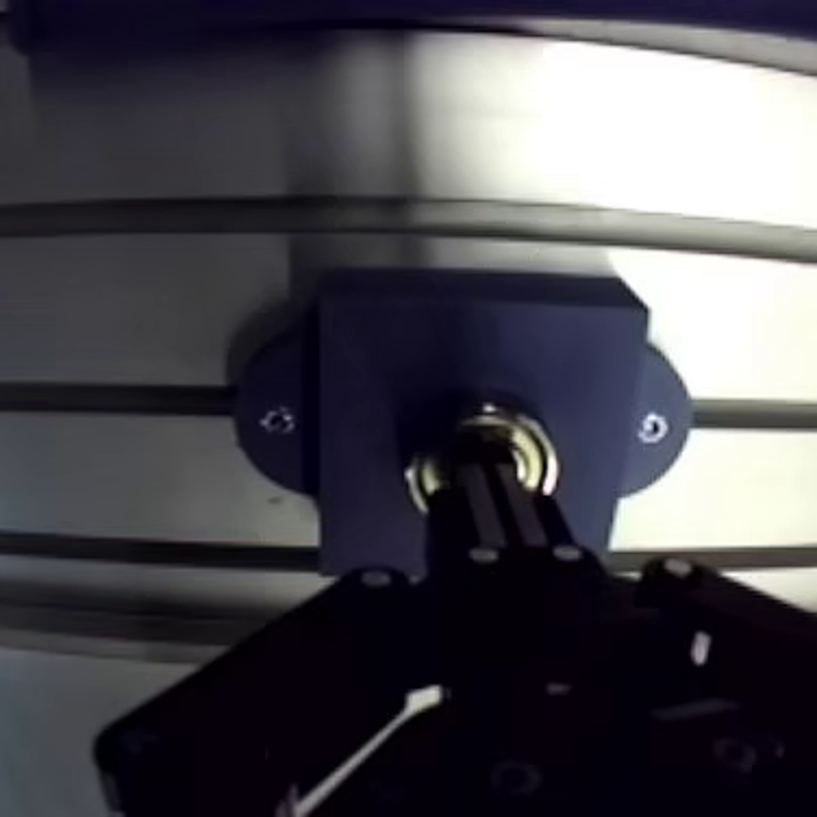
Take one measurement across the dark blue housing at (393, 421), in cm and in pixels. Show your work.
Physical size ≈ 11.9 cm
Opposite edges: (233, 421), (689, 421)
Size in pixels = 689 - 233 = 456 px
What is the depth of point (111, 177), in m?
0.191
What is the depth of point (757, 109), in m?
0.177
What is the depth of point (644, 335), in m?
0.180
